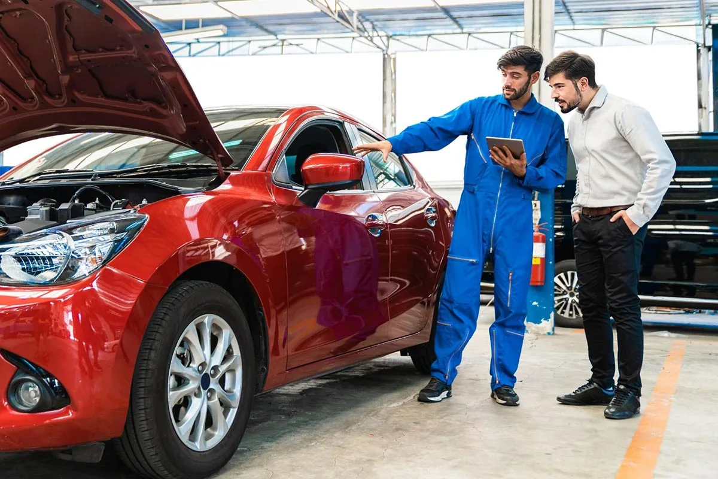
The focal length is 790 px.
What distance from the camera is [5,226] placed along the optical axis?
240 cm

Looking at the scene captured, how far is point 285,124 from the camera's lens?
3.39m

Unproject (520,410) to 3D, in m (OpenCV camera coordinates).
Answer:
(0.80, 0.85, 3.93)

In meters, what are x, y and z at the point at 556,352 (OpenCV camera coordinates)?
(1.45, 0.84, 5.79)

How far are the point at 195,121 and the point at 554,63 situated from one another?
1941 mm

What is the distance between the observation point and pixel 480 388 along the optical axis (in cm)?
446

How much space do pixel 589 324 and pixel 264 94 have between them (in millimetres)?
15208

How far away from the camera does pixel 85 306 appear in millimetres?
2203

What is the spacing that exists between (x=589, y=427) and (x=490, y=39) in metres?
14.8

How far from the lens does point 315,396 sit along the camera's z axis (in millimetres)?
4191

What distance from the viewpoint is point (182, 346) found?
2.56 m

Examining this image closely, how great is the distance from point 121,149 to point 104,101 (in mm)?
517

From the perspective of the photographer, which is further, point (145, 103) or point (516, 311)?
point (516, 311)

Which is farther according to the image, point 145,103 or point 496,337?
point 496,337

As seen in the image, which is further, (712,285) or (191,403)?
(712,285)

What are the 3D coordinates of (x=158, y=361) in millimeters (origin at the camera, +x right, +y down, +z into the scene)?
(-610, 370, 2391)

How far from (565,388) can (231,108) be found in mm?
2426

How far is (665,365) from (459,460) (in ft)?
9.22

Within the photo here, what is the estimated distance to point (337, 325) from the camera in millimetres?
3367

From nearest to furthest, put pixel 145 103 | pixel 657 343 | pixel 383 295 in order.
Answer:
pixel 145 103 → pixel 383 295 → pixel 657 343

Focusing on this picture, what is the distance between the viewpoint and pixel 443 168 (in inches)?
671

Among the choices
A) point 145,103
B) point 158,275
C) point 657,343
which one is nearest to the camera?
point 158,275

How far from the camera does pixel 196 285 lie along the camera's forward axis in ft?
8.47
